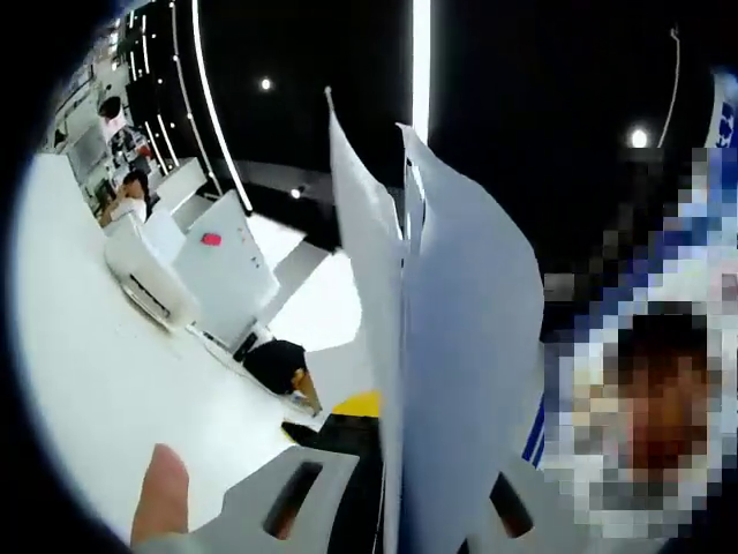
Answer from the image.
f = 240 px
I need to know which of pixel (376, 99) and pixel (246, 94) is farther from the camera.
pixel (246, 94)
How far is pixel (260, 90) from me, looking through this camera, in centimetres?
208 cm
Depth to pixel (286, 234), please. In centimetres, please.
406 cm
Find the distance between pixel (292, 397) and the camera. In centimetres, please.
134 cm
camera to pixel (254, 433) distance pls
In centimetres, please.
43 cm
the depth at pixel (554, 271), in centimetres?
218 cm
Between pixel (260, 90) and pixel (554, 271), how far is it, in centimetres?
417 cm
